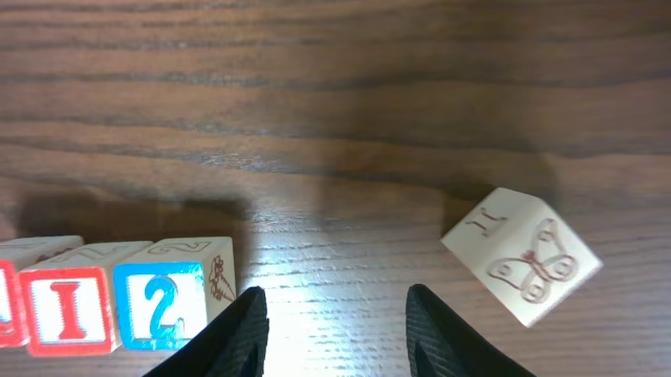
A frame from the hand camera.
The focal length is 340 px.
Image vertical correction to aim the jaws at the cube at (522,251) - Up.
forward reach from the gripper tips to the cube at (522,251) - 0.013 meters.
wrist-cam fingertip alignment to the numbered block at (175,279) - Left 0.049 meters / up 0.001 meters.
sideways offset of the cube at (522,251) from fingertips - Right 0.057 meters.
